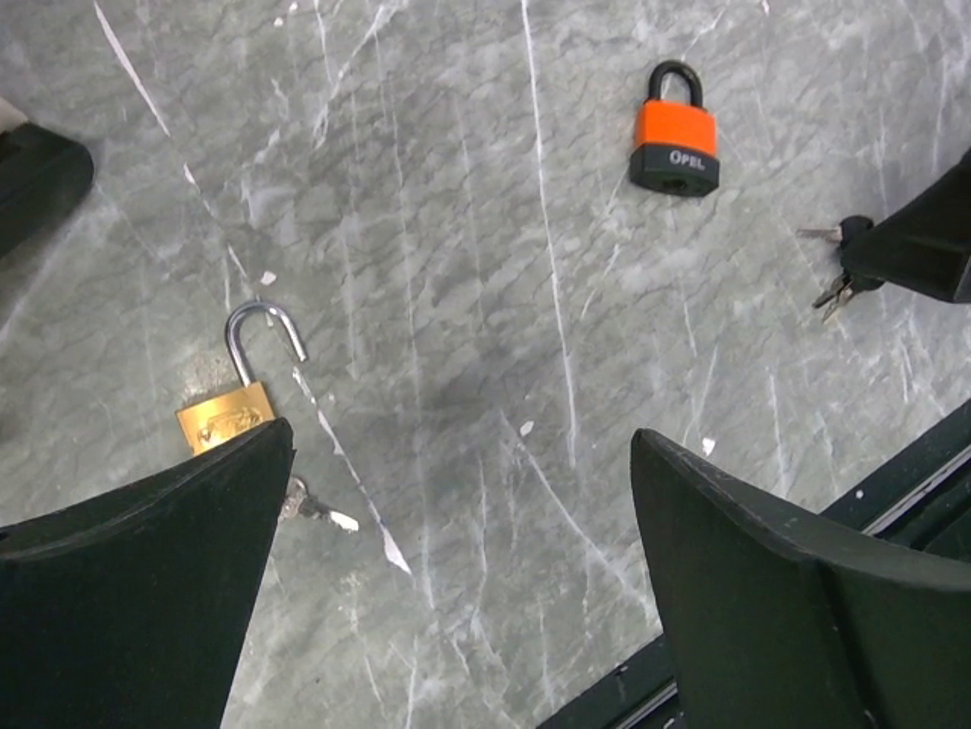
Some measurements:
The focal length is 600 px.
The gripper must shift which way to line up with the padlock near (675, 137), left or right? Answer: right
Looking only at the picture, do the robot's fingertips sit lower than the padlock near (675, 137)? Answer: yes
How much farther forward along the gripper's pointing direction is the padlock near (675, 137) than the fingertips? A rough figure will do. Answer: 0.21 meters
